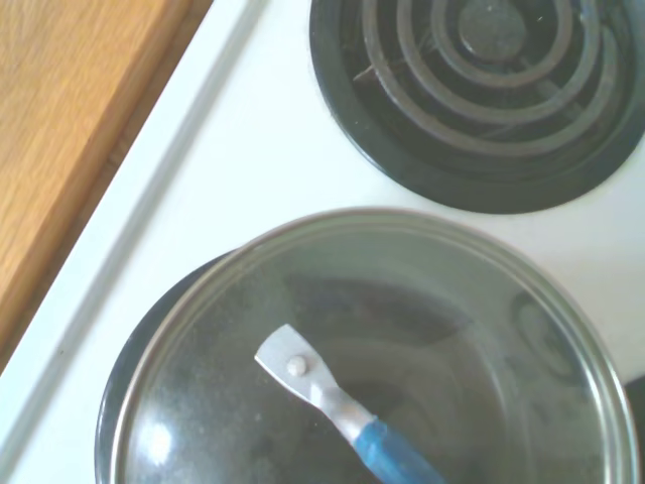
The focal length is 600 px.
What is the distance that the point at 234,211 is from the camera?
28.2cm

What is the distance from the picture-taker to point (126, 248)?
0.27m

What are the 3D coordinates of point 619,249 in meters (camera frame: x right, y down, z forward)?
(0.141, 0.002, 0.297)

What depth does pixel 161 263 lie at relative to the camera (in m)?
0.28

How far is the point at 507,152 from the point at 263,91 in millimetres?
119

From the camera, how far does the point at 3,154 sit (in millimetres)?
274

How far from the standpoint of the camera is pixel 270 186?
0.28 meters

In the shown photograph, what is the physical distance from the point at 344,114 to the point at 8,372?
0.19 m

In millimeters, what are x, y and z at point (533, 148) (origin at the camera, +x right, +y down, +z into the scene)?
(96, -46, 287)

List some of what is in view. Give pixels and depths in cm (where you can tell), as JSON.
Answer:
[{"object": "glass lid", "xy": [422, 333]}, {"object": "bare coil burner", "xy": [483, 91], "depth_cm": 29.2}, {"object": "handle", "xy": [323, 388]}, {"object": "wooden counter", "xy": [72, 121], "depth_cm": 27.9}]

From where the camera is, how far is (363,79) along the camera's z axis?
0.29 metres

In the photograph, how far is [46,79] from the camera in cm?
28.1

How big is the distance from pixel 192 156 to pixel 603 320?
0.21 metres

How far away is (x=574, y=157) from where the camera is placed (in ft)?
0.96

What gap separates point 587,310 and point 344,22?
182 mm
